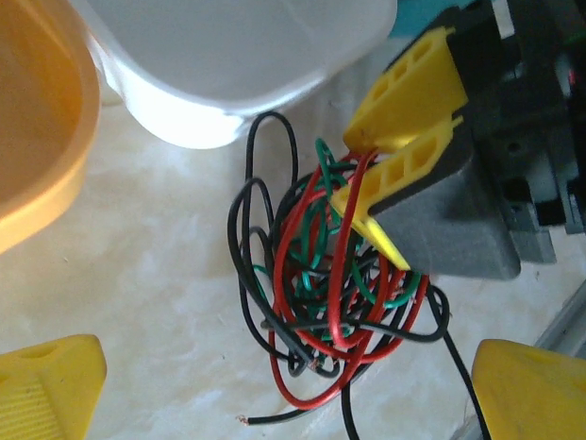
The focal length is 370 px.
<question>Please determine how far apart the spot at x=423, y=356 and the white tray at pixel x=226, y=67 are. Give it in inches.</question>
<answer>8.3 in</answer>
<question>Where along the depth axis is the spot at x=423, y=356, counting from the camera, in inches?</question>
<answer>8.9 in</answer>
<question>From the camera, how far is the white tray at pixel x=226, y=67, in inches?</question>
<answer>8.8 in</answer>
